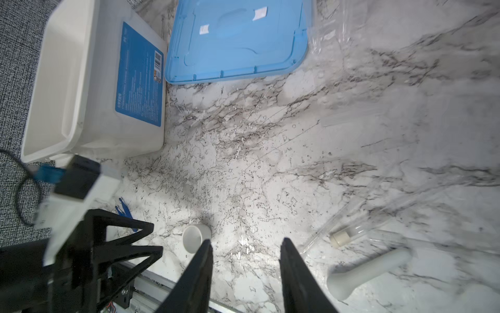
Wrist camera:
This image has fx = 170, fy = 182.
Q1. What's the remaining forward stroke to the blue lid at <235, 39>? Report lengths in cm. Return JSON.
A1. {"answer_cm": 34.8}

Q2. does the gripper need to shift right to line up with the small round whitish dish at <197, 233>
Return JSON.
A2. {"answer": false}

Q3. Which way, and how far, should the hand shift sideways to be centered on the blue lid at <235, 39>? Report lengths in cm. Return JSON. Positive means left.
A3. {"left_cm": 1.1}

